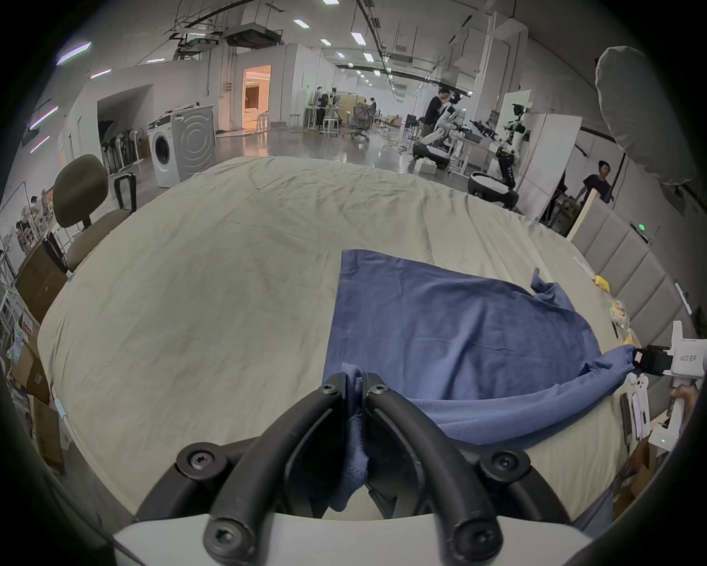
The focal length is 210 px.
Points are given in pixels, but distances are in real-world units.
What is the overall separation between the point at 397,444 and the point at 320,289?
25.5 cm

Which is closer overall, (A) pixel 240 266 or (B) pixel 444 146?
(A) pixel 240 266

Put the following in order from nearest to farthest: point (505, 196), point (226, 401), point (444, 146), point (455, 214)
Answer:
point (226, 401), point (455, 214), point (505, 196), point (444, 146)

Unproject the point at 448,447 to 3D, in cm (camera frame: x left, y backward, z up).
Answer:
(-3.1, -5.0, -5.3)

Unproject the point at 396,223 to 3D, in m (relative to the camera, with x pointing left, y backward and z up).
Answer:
(-0.100, -0.474, 0.143)

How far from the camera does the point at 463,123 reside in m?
2.568

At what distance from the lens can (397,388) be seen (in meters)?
0.210

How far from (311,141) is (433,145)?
2511mm

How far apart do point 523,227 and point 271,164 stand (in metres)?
1.093

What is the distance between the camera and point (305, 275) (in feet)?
1.038

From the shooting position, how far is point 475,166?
12.798 feet

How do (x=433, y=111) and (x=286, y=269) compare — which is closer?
(x=286, y=269)

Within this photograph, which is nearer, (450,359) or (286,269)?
(450,359)

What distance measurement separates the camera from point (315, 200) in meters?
0.505

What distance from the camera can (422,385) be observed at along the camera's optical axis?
0.213 m

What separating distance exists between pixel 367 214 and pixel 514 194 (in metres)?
2.810

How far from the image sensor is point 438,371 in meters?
0.224

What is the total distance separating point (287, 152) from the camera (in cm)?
303.6

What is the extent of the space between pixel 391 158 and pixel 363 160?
0.731m

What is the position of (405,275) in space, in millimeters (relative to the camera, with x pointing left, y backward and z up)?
(-84, -333, 14)

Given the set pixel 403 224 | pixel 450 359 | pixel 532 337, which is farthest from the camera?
pixel 403 224

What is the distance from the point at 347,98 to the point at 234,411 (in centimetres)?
671.8

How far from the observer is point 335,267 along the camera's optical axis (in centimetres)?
33.8
